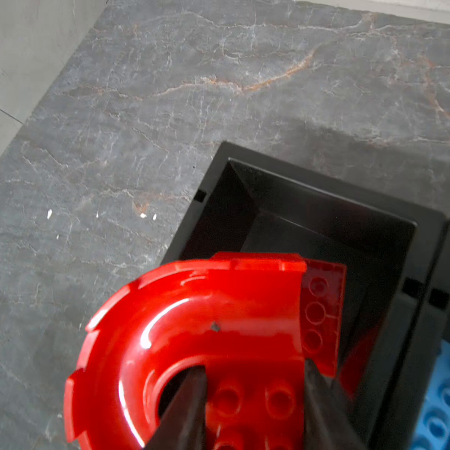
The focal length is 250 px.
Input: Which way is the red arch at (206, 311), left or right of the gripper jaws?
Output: left
